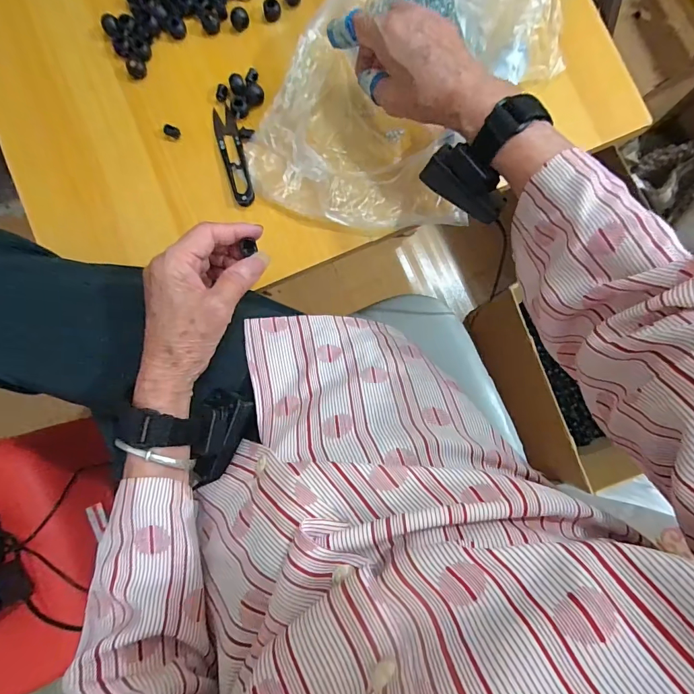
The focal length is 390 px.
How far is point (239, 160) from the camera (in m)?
0.376
